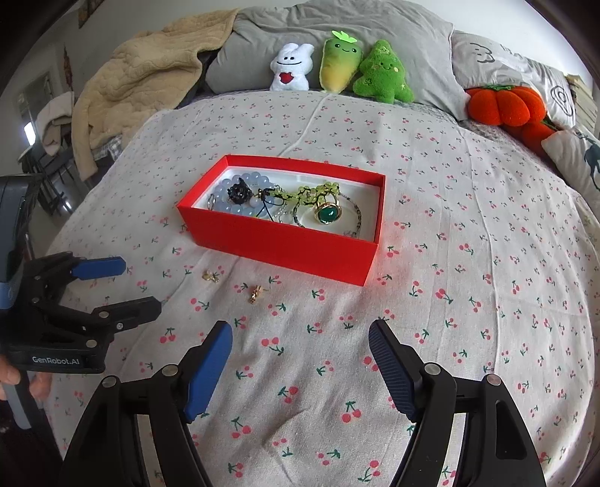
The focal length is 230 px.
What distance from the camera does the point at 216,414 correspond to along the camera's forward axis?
0.421ft

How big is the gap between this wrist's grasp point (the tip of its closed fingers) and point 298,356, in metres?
0.044

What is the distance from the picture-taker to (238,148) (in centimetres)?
33.6

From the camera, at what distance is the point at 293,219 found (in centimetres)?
19.6

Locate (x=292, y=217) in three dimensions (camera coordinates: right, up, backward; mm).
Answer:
(-7, 39, -196)

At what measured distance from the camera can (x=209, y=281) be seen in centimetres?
20.3

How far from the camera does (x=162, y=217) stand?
251 mm

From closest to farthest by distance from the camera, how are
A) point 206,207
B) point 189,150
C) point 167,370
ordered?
point 167,370 → point 206,207 → point 189,150

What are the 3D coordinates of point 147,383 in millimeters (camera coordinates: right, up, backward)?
(-56, -43, -61)

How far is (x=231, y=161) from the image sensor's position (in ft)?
0.782

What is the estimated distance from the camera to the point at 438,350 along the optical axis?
5.85 inches

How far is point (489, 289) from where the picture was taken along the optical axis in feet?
0.573

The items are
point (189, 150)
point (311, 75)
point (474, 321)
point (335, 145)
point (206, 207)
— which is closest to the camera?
point (474, 321)

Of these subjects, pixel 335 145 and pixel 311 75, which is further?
pixel 311 75

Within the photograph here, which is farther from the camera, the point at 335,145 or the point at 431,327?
the point at 335,145

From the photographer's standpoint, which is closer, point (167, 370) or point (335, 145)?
point (167, 370)

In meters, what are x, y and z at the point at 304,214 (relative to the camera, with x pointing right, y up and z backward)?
(0.003, 0.043, -0.199)

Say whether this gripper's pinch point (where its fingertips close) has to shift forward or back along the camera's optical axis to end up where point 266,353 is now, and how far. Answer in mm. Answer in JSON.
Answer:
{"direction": "forward", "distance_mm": 33}

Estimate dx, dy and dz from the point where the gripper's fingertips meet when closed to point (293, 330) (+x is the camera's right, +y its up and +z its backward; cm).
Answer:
(-0.7, -1.5, -4.4)

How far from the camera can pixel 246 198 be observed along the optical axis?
208 mm

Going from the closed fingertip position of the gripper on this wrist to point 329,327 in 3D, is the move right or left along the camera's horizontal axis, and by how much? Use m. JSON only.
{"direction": "right", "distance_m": 0.020}

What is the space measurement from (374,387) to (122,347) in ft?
0.704

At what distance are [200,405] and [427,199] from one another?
0.289 metres

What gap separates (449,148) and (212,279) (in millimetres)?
415

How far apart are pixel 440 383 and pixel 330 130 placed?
15.58 inches

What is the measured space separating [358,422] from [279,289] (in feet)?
0.403

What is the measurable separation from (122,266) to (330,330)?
0.680ft
